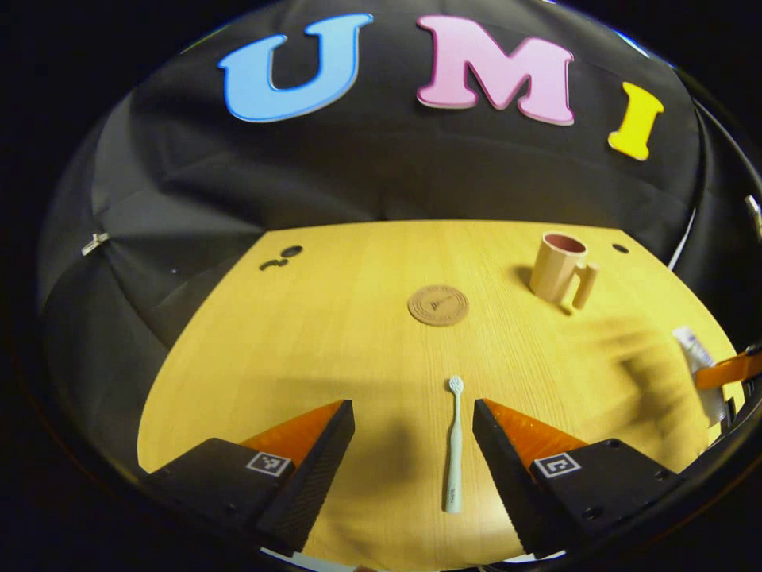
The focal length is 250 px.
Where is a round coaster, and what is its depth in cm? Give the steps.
Location: (438, 304)
Endpoints: (408, 305), (468, 305)
Size in the image = 468 - 408 = 60 px
True size ~ 8.9 cm
Distance from the camera = focal length * true size / size in the image = 250 * 8.9 / 60 = 37.1 cm
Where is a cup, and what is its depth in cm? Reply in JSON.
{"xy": [562, 253], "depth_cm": 31.1}
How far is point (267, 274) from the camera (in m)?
0.435
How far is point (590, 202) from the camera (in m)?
0.538
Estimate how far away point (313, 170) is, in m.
0.448
